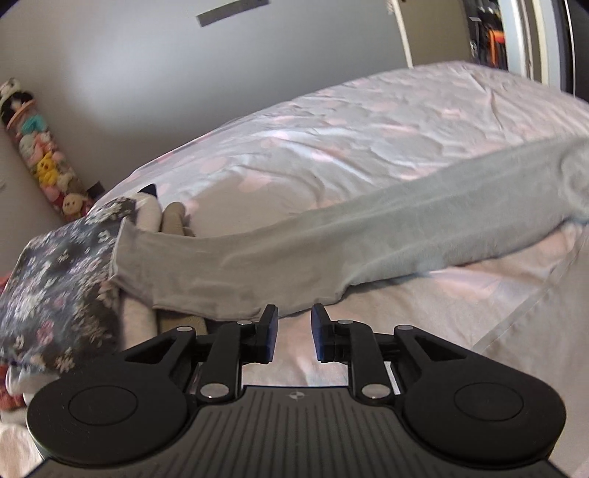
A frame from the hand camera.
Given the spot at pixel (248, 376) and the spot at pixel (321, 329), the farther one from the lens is the spot at pixel (248, 376).
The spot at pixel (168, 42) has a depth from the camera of 118.3 cm.
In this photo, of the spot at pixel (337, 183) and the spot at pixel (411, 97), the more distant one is the spot at pixel (411, 97).
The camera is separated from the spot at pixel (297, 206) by 39.3 cm.
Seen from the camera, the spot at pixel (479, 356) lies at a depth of 6.8 cm.
